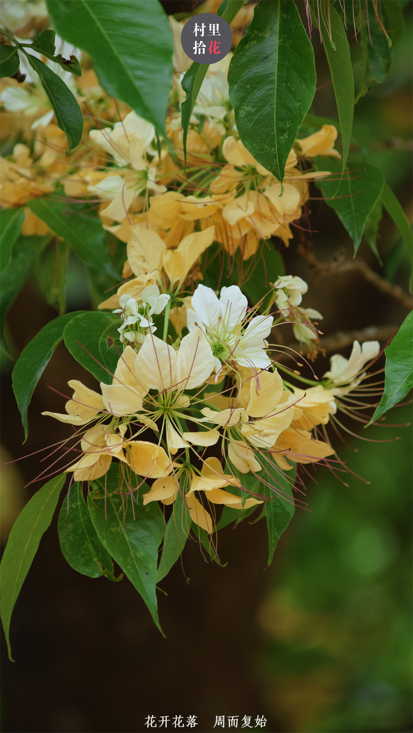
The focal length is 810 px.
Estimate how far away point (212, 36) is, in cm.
49.6
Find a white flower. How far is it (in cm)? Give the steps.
Pixel: (230, 328)
Edges: (196, 289), (266, 368)
Span in the image = √((266 - 196)² + (368 - 289)²) = 106 px
Actual span ≈ 5.8 cm
Distance from the camera = focal length × actual span / span in the image = 810 × 5.8 / 106 = 44.3 cm
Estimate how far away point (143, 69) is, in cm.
36.8
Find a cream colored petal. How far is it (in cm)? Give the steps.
Pixel: (193, 361)
Edges: (189, 388), (199, 328)
Span in the image = √((199 - 189)² + (388 - 328)²) = 61 px
Actual span ≈ 3.1 cm
Distance from the camera = focal length × actual span / span in the image = 810 × 3.1 / 61 = 41.2 cm
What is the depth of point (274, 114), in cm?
43.2
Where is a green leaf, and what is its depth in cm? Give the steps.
Pixel: (340, 76)
Edges: (330, 3), (343, 170)
Span in the image = √((343 - 330)² + (170 - 3)²) = 168 px
Actual span ≈ 9.4 cm
Distance from the camera = focal length × actual span / span in the image = 810 × 9.4 / 168 = 45.3 cm
